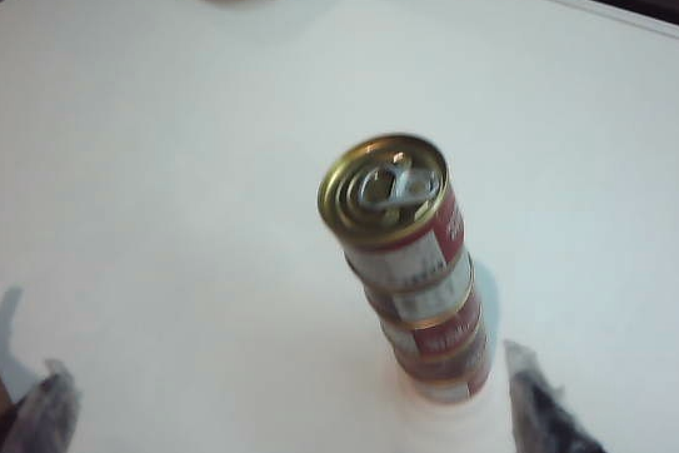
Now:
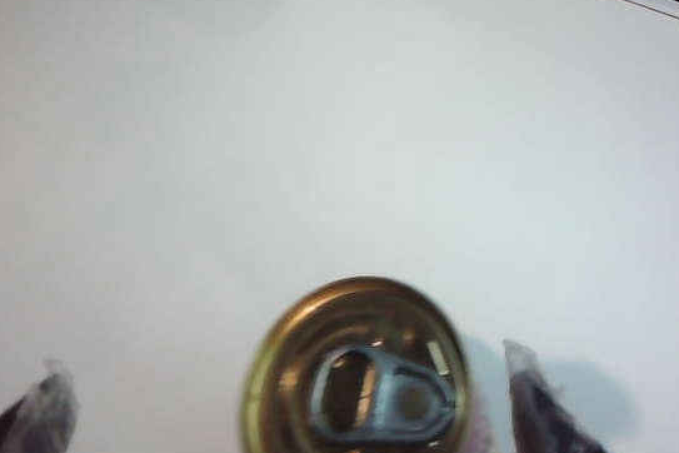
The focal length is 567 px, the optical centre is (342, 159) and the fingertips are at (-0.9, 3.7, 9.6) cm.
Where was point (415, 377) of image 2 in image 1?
[418, 175]
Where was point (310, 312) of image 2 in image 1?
[361, 152]
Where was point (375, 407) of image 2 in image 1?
[395, 191]
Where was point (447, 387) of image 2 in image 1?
[434, 179]
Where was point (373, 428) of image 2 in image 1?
[393, 199]
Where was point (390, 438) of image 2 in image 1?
[402, 201]
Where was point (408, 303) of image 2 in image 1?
[415, 148]
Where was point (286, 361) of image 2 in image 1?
[344, 177]
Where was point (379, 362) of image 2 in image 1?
[398, 172]
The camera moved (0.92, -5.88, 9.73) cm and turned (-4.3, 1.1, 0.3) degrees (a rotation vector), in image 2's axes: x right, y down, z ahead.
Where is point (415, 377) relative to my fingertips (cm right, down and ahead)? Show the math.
Match in image 1: (418, 175)
Lens distortion: small
Without the rotation = (418, 175) rotated by (4.3, -1.1, -0.3) degrees = (407, 132)
Disparity in y = 132 - 377 = -245 px
Pixels from centre = 132 - 159 = -27 px
Depth = (focal length × move down - pixels from centre × move ahead) / disparity = (567 × (-5.88) - (-27) × 9.73) / (-245) = (-3333.96 - (-262.71)) / (-245) = -3071.25 / (-245) = 12.5 cm
Right of the camera = (x - centre x) × depth / focal length = (415 - 342) × 12.5 / 567 = 1.6 cm
Down from the camera = (y - centre y) × depth / focal length = (377 - 159) × 12.5 / 567 = 4.8 cm
Offset = (right, down, depth) - fingertips = (1.6, 4.8, 12.5) - (-0.9, 3.7, 9.6) = (2.5, 1.1, 2.9) cm
Between the fingers? no
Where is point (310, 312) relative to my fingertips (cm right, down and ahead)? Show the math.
Match in image 1: (361, 152)
Lens distortion: small
Without the rotation = (361, 152) rotated by (4.3, -1.1, -0.3) degrees = (350, 109)
Disparity in y = 109 - 312 = -203 px
Pixels from centre = 109 - 159 = -50 px
Depth = (focal length × move down - pixels from centre × move ahead) / disparity = (567 × (-5.88) - (-50) × 9.73) / (-203) = (-3333.96 - (-486.5)) / (-203) = -2847.46 / (-203) = 14.0 cm
Right of the camera = (x - centre x) × depth / focal length = (310 - 342) × 14.0 / 567 = -0.8 cm
Down from the camera = (y - centre y) × depth / focal length = (312 - 159) × 14.0 / 567 = 3.8 cm
Offset = (right, down, depth) - fingertips = (-0.8, 3.8, 14.0) - (-0.9, 3.7, 9.6) = (0.1, 0.1, 4.4) cm
Between the fingers? no
